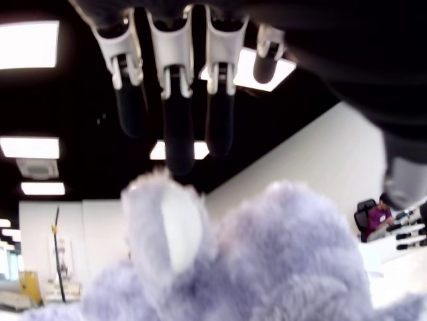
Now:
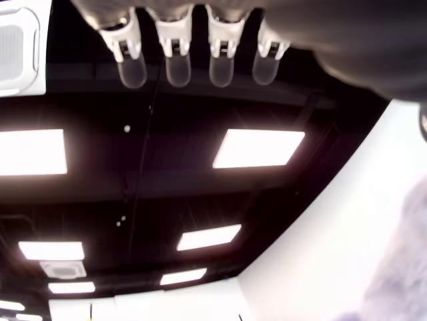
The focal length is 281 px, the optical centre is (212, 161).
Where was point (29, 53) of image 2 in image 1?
out of view
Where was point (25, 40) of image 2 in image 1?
out of view
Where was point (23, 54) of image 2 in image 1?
out of view
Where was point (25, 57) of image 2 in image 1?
out of view
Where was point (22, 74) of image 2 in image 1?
out of view
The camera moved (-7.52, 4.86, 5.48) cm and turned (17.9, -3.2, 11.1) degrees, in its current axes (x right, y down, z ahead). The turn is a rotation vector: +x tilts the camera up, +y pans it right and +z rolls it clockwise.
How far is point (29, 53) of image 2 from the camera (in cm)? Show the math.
In image 1: out of view, so can't triangulate
Estimated depth ≈ 157.2 cm
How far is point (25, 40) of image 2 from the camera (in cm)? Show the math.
In image 1: out of view, so can't triangulate
Estimated depth ≈ 148.0 cm
